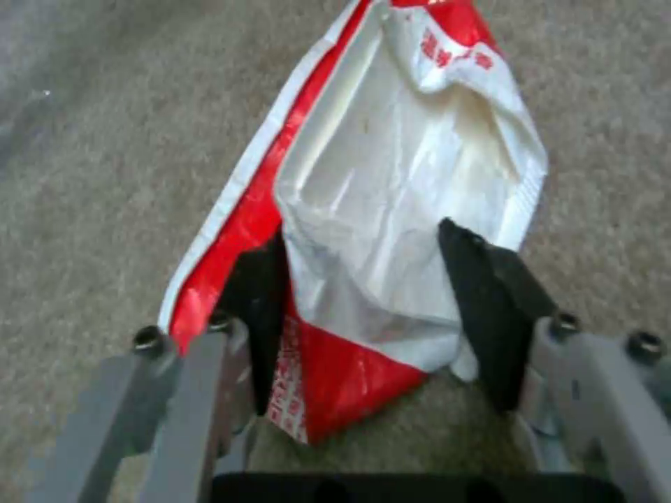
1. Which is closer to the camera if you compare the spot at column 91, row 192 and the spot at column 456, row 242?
The spot at column 456, row 242.
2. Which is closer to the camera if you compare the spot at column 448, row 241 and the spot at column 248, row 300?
The spot at column 248, row 300.
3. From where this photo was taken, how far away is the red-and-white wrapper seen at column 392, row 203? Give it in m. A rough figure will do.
About 0.13 metres.
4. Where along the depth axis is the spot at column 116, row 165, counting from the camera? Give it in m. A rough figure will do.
About 0.14 metres.
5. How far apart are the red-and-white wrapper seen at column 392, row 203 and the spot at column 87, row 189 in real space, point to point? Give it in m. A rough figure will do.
About 0.13 metres.
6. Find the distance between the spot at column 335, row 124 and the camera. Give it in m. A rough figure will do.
About 0.13 metres.
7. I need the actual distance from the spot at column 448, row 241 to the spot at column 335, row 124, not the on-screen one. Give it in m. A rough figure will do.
About 0.05 metres.
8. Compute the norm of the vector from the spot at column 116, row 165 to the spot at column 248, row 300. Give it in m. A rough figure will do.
About 0.09 metres.
